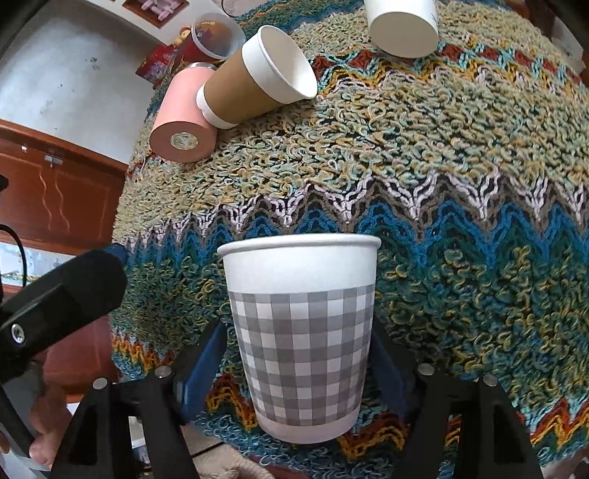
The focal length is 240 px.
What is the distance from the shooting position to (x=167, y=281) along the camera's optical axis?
209 mm

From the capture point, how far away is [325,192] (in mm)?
149

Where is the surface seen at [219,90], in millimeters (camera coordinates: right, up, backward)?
(-57, 115, -150)

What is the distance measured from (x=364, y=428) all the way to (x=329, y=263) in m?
0.113

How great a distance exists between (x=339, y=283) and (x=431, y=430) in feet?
0.186

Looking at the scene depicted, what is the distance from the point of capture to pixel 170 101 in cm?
17.1

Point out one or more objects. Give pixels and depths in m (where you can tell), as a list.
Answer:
- white cup (403,17)
- pink cup (184,117): 0.164 m
- brown-sleeved cup (252,79): 0.134 m

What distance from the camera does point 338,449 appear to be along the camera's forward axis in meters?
0.106

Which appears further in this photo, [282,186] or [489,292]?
[282,186]

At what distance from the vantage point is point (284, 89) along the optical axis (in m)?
0.138

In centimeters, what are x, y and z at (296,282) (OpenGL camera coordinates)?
(0.1, -1.4, -7.4)

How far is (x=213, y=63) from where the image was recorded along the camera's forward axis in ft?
0.813

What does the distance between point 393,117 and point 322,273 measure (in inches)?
4.90

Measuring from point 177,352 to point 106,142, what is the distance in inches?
93.66

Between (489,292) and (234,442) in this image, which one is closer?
(489,292)

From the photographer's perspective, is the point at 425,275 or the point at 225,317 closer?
the point at 425,275

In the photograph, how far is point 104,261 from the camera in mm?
50

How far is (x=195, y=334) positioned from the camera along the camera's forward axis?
179mm
